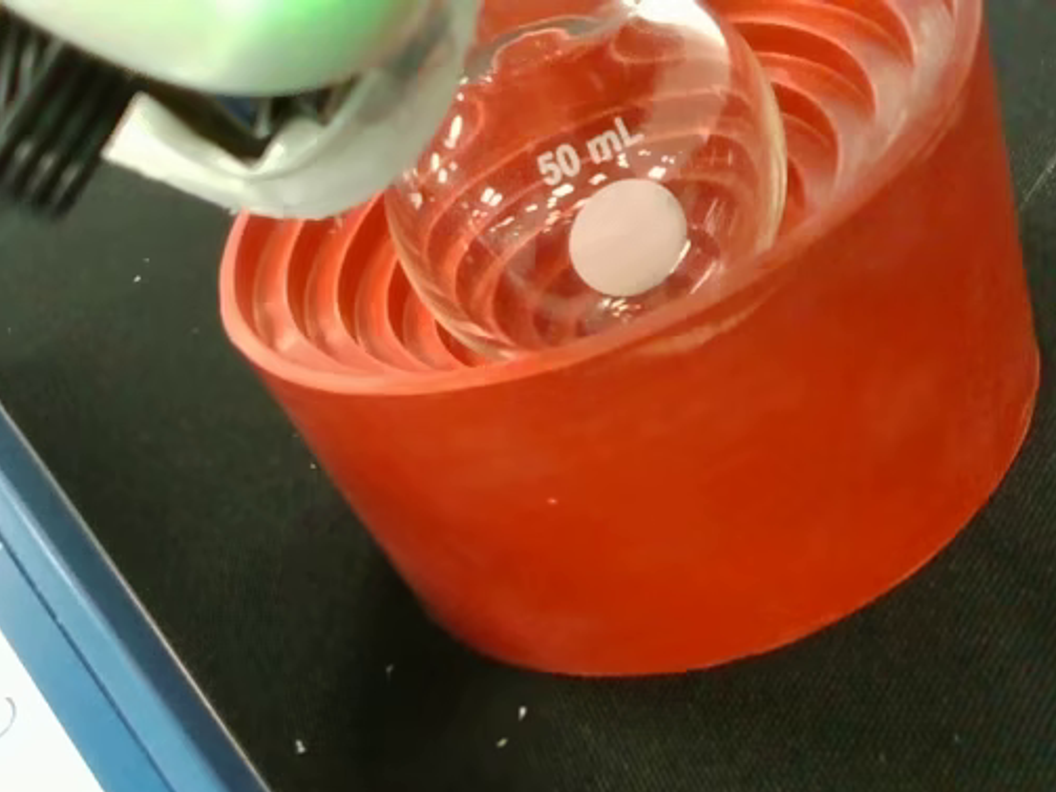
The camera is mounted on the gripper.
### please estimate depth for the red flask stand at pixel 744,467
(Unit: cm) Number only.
13.2

